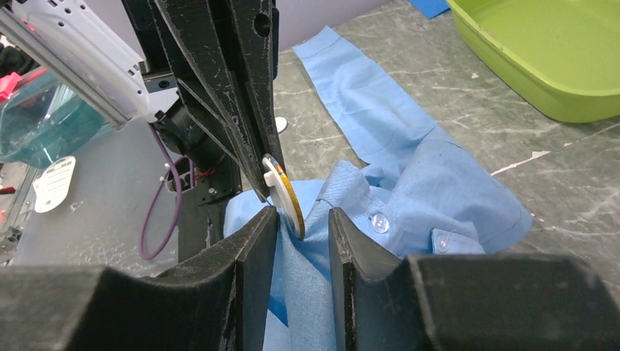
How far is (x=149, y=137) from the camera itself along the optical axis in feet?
2.324

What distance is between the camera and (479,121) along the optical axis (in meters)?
0.472

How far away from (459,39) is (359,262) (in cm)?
62.7

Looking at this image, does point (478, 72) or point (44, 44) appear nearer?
point (478, 72)

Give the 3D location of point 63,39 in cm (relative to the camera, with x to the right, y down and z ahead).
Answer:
(-31.2, -16.6, 38.8)

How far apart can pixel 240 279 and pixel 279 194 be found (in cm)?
7.4

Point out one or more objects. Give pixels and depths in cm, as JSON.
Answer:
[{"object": "brooch", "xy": [286, 195], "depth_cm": 14.5}]

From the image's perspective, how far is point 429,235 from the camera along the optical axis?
22.2 centimetres

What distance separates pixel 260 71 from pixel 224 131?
0.154 feet

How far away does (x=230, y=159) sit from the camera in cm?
58.2

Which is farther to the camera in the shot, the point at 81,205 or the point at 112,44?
the point at 81,205

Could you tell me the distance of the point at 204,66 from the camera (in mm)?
135

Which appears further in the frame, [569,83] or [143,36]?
[569,83]

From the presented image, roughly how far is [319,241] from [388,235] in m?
0.052

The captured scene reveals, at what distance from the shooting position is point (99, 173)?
0.694 m

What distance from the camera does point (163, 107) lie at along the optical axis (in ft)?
1.528

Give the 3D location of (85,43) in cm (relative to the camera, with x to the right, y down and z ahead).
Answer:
(-29.1, -16.5, 39.7)

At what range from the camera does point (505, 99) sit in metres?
0.478
